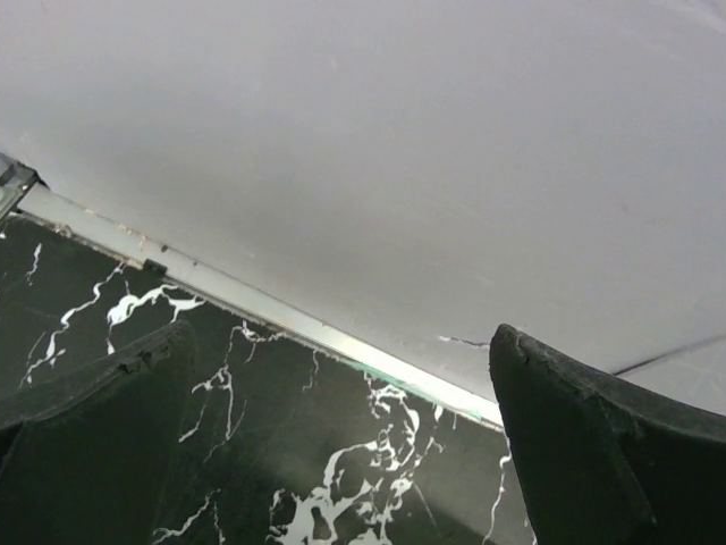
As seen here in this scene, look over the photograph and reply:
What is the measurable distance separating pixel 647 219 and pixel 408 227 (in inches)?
3.54

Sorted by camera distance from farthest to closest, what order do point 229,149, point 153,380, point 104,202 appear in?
1. point 104,202
2. point 229,149
3. point 153,380

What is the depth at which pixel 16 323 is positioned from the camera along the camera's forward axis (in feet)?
0.882

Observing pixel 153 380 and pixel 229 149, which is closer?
pixel 153 380

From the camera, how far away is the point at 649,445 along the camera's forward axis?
2.97 inches

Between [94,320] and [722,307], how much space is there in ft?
1.010

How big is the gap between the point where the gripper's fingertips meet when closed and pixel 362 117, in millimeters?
78

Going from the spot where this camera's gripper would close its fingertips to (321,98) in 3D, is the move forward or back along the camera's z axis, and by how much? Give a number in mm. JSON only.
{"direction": "forward", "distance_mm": 23}

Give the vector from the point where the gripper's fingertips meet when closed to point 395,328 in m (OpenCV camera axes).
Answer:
(0.026, 0.015, 0.149)

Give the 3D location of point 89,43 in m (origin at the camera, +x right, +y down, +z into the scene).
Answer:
(-0.109, -0.091, 0.191)

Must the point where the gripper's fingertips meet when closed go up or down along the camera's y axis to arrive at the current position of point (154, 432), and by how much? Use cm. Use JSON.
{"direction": "down", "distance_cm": 1.9}

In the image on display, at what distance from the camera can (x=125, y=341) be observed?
27.8 cm

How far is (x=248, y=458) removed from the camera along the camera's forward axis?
0.879ft

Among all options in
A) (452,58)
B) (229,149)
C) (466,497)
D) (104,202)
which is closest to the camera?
(452,58)

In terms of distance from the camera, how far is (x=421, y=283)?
249mm

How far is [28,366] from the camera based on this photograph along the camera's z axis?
262mm

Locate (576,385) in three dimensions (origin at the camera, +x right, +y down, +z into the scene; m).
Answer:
(0.043, 0.023, 0.099)

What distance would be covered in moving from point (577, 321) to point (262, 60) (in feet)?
0.581

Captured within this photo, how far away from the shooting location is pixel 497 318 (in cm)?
25.3

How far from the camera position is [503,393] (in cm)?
14.0

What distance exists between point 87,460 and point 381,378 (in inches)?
8.99

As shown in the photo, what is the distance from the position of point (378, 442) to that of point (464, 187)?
16.8cm

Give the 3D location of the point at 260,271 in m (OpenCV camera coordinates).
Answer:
(-0.063, 0.000, 0.301)

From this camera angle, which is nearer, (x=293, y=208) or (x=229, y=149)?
(x=229, y=149)

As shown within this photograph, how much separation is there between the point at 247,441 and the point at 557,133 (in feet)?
0.722

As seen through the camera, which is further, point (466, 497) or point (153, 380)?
point (466, 497)

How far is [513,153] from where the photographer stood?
6.46 inches
